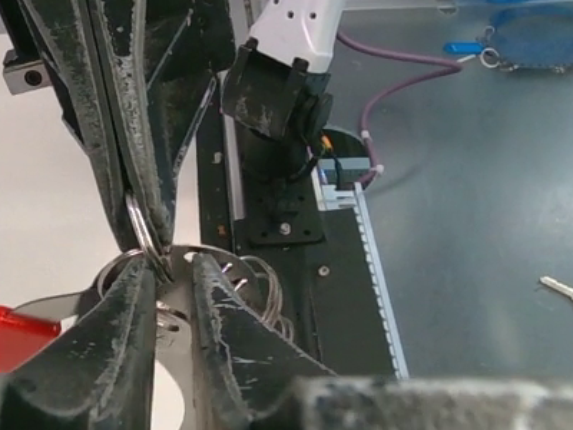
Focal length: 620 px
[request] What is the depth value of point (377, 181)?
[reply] 64.2 cm
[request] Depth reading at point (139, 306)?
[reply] 10.5 cm
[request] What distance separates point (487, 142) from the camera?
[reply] 68.7 cm
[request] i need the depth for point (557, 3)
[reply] 83.9 cm
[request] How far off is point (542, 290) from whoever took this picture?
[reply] 58.5 cm
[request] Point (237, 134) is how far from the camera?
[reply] 64.7 cm
